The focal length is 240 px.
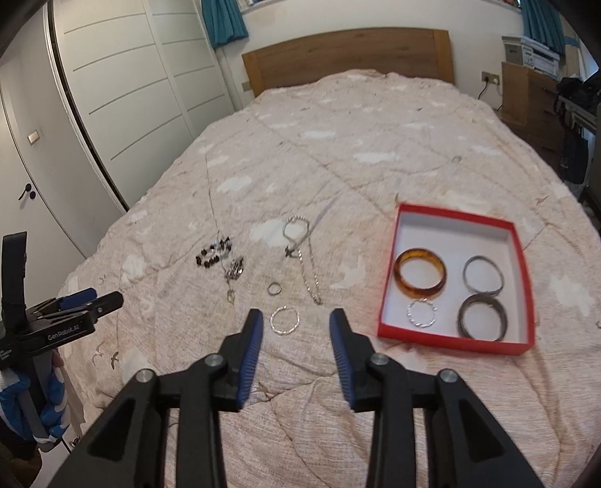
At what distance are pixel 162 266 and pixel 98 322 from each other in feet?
0.698

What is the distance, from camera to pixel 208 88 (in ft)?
4.851

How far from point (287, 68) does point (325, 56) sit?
30.4 cm

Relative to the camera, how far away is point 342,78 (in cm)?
115.4

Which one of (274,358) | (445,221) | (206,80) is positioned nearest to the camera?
(274,358)

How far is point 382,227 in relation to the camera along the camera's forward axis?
361 mm

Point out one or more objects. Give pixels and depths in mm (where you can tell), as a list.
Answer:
- red tray (388, 294): 281 mm
- wooden headboard (346, 55): 1257 mm
- bed (377, 155): 550 mm
- amber bangle (420, 273)
- twisted silver hoop (285, 321)

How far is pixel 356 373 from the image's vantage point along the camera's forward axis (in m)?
0.070

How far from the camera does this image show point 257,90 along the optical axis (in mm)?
1624

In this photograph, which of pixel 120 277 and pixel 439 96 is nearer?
pixel 120 277

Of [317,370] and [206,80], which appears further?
[206,80]

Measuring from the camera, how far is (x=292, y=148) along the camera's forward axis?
677 millimetres

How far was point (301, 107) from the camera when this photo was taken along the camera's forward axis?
1057 millimetres

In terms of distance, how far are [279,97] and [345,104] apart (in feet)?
1.718

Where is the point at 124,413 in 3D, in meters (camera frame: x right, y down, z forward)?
(-0.055, 0.052, 0.044)

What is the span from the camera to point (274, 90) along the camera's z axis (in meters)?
1.406

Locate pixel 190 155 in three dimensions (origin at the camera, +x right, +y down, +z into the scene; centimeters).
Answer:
(-50.2, -41.0, 95.4)

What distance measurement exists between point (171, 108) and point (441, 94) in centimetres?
156.7
